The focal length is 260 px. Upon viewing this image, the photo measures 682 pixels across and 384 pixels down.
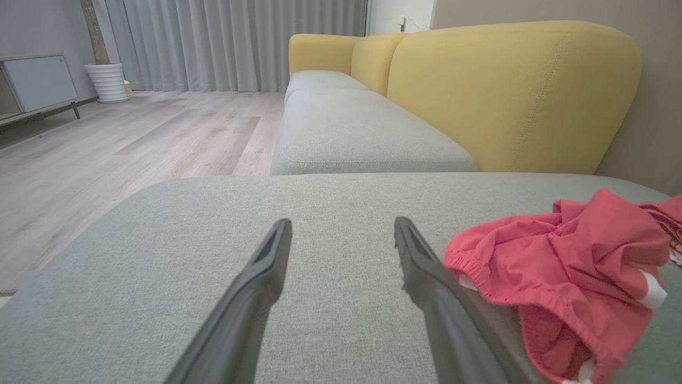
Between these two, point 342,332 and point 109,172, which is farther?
point 109,172

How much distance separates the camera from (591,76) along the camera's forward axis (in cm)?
55.9

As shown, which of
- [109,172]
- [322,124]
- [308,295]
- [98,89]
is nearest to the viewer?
[308,295]

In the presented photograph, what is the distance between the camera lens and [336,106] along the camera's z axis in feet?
3.377

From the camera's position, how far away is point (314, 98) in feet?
3.935

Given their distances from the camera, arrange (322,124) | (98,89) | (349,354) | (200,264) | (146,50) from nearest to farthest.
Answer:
(349,354)
(200,264)
(322,124)
(98,89)
(146,50)

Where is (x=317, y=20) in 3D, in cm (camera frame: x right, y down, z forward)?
(-30.3, -231.9, 324.2)

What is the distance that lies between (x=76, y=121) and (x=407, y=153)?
277.0 centimetres

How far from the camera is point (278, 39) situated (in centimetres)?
328.7

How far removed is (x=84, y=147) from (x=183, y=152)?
2.140ft

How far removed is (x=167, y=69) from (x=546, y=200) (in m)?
4.229

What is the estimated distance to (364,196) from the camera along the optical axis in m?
0.405

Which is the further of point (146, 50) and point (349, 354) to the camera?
point (146, 50)

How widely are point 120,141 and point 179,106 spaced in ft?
3.553

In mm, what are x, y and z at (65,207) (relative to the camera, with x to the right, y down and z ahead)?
(-1115, 19, 997)

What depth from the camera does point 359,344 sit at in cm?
20.9

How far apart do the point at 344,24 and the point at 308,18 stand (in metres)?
0.468

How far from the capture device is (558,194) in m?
0.435

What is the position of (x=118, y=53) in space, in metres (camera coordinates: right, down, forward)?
(-2.770, -1.865, 3.070)

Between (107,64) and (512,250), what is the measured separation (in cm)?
370.3

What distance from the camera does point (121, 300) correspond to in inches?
9.25

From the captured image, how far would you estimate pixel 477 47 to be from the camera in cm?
79.6

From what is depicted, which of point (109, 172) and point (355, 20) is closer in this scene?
point (109, 172)
